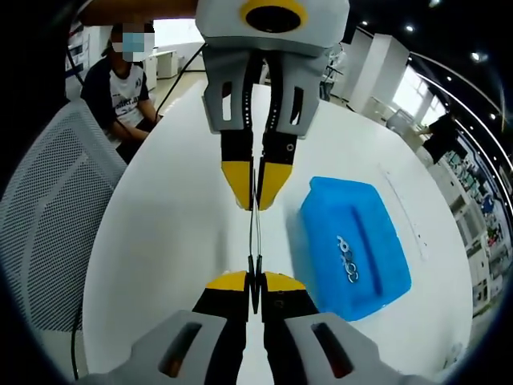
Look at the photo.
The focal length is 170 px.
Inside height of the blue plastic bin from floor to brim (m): 0.050 m
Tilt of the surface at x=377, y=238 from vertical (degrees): 6°
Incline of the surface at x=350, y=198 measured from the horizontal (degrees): 86°
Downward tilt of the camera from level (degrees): 49°
